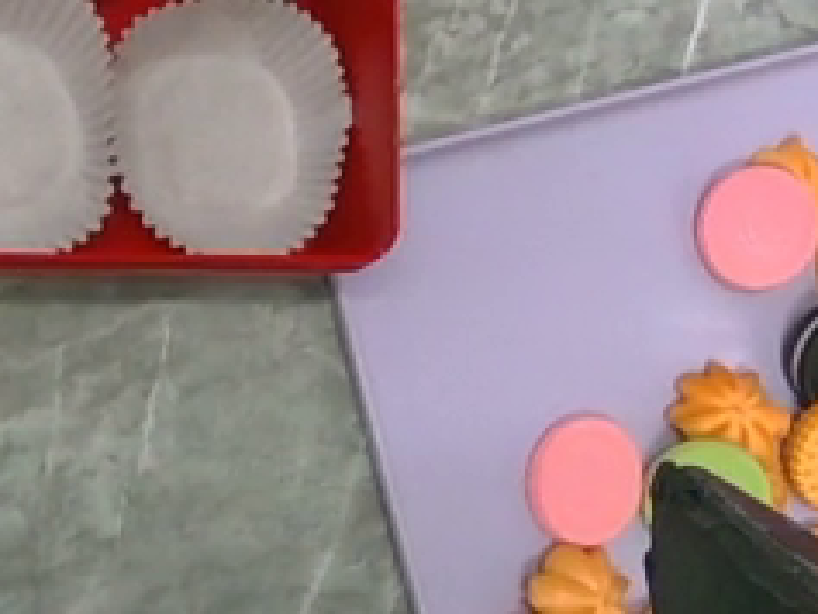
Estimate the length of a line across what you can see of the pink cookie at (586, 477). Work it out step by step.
Real size: about 4.3 cm
Opposite edges: (586, 415), (586, 543)
Size in pixels = 543 - 415 = 128 px
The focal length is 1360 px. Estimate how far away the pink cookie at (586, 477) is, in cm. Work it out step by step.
Distance = focal length * real size / size in pixels = 1360 * 4.3 / 128 = 45.7 cm
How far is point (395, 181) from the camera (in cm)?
37.6
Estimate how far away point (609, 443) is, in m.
0.467
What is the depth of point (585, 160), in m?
0.472
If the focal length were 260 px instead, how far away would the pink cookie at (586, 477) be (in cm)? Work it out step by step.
Distance = focal length * real size / size in pixels = 260 * 4.3 / 128 = 8.7 cm
